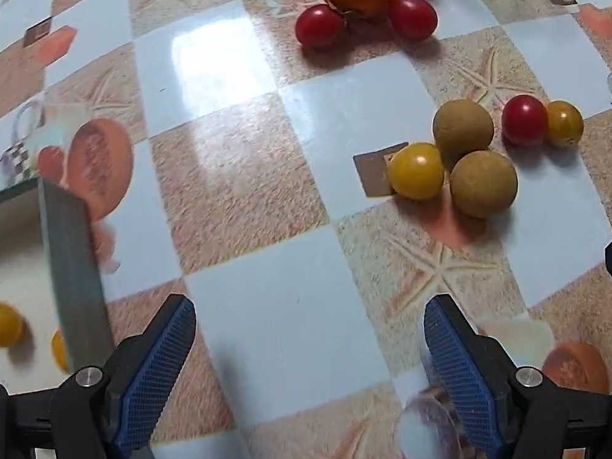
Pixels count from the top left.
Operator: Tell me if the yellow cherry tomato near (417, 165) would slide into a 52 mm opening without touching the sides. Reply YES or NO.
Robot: YES
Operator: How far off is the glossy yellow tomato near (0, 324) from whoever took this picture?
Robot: around 122 mm
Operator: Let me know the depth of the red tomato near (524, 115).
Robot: around 139 mm
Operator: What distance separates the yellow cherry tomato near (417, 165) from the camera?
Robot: around 136 mm
